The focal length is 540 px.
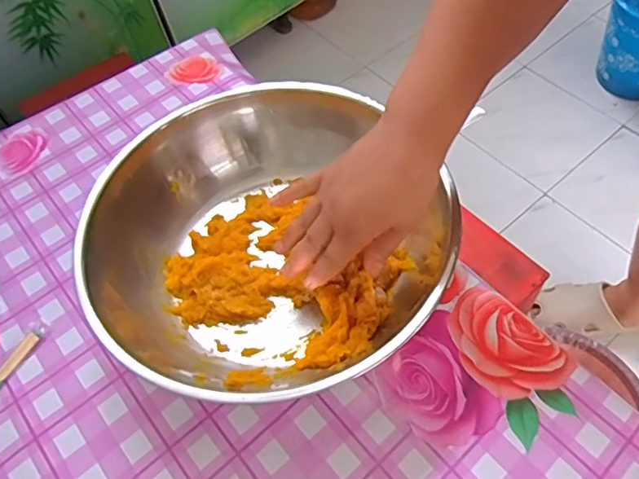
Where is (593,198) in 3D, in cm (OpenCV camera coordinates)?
(60.7, -9.1, 115.2)

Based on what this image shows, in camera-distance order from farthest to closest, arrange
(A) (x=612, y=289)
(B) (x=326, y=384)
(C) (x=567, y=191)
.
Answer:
(C) (x=567, y=191)
(A) (x=612, y=289)
(B) (x=326, y=384)

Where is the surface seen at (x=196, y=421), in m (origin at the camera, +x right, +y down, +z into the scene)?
(-0.099, 0.148, 0.443)

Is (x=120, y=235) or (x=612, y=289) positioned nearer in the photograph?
(x=120, y=235)

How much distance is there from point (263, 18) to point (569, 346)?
44.61 inches

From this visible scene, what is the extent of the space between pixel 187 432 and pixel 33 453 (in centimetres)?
12.3

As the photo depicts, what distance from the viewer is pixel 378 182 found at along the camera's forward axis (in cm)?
39.0

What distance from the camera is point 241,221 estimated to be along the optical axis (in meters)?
0.543

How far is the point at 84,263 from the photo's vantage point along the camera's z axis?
1.506 ft

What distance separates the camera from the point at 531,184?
117.6 cm

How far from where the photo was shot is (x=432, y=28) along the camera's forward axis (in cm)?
36.7

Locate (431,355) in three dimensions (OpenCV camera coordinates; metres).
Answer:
(0.095, 0.099, 0.450)

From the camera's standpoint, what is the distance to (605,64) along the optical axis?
1.263 meters

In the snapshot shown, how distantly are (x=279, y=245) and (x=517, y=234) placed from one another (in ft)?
2.612

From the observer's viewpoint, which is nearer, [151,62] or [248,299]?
[248,299]

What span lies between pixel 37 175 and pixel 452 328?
1.558 feet

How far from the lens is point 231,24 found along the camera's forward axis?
1376mm

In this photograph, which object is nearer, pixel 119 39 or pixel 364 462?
pixel 364 462

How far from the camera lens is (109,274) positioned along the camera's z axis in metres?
0.477

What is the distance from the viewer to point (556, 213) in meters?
1.137

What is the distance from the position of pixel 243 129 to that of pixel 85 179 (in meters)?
0.191

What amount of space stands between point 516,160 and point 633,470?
924 mm

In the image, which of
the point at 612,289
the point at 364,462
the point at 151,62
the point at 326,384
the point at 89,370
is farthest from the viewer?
the point at 612,289
